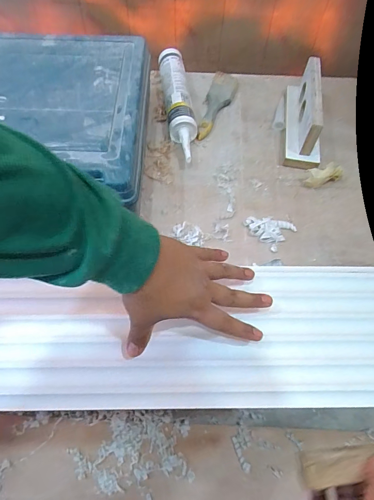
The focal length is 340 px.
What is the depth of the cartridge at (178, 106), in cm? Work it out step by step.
Edges: (169, 47), (189, 164)
Real size parallel to the image plane ≈ 21.5 cm
Apparent size = √((189 - 169)² + (164 - 47)²) = 119 px
Distance = focal length × real size / apparent size = 340 × 21.5 / 119 = 61.4 cm
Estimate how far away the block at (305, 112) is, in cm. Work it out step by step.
Edges: (310, 57), (307, 169)
Real size parallel to the image plane ≈ 19.8 cm
Apparent size = √((310 - 307)² + (169 - 57)²) = 112 px
Distance = focal length × real size / apparent size = 340 × 19.8 / 112 = 60.1 cm
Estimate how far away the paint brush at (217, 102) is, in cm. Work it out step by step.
Edges: (226, 73), (199, 141)
Real size parallel to the image plane ≈ 14.1 cm
Apparent size = √((226 - 199)² + (141 - 73)²) = 73 px
Distance = focal length × real size / apparent size = 340 × 14.1 / 73 = 65.7 cm
